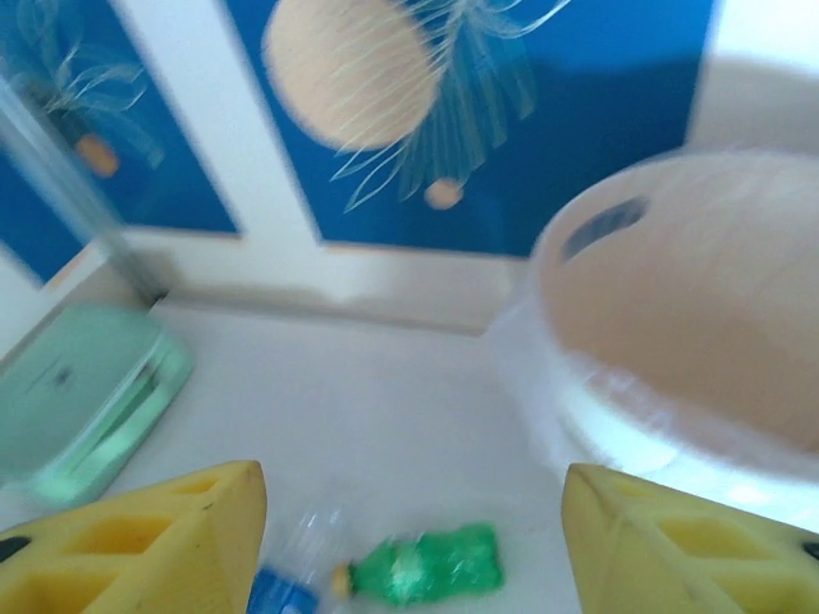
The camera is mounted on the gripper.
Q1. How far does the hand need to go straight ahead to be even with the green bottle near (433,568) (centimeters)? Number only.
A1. 22.4

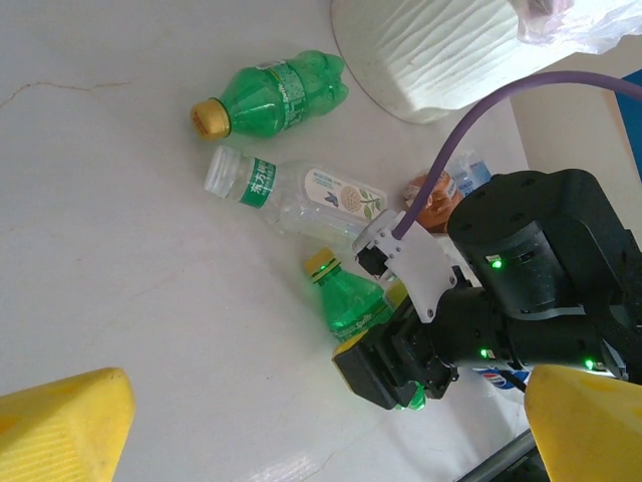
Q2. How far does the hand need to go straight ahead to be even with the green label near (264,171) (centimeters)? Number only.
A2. 24.5

